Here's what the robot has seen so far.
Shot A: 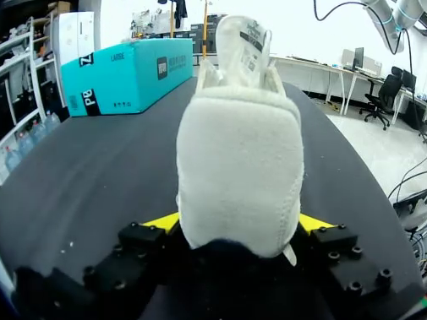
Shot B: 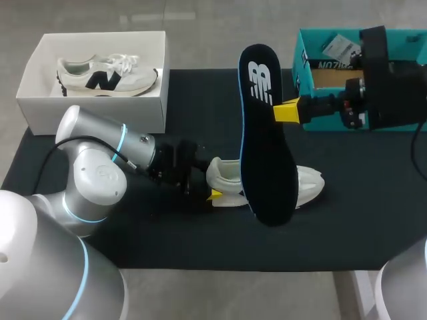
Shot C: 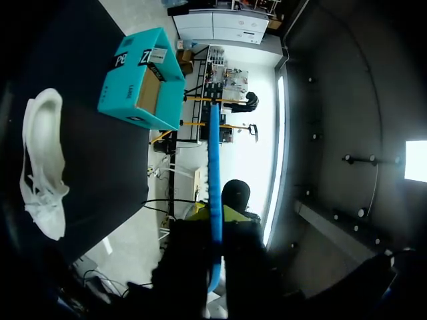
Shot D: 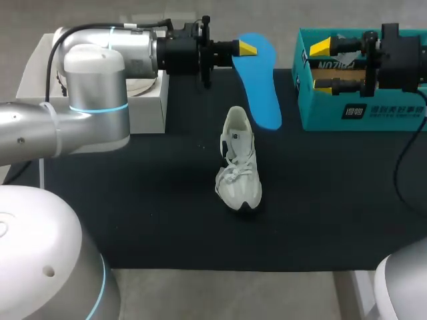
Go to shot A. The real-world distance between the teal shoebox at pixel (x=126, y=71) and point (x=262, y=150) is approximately 357 millimeters.
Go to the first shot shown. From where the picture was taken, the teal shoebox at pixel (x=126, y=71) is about 298 millimeters away.
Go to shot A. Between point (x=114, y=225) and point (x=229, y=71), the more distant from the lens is point (x=114, y=225).
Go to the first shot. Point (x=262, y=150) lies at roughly 52 millimeters from the camera.
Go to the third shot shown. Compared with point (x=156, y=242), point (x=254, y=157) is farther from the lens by 920 millimeters.
